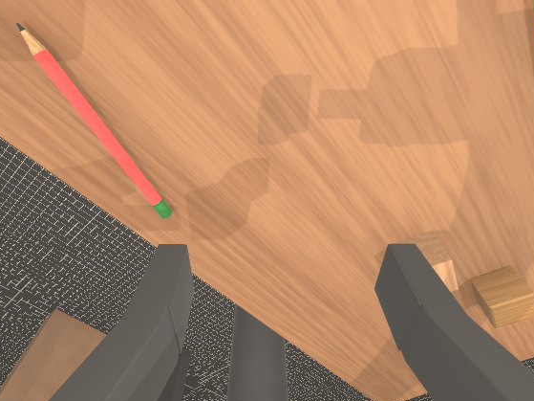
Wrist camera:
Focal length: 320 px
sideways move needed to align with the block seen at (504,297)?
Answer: right 7.0 inches
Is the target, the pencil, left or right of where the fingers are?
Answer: left
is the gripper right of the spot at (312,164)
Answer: no
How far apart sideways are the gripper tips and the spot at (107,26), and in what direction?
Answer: left 3.3 inches
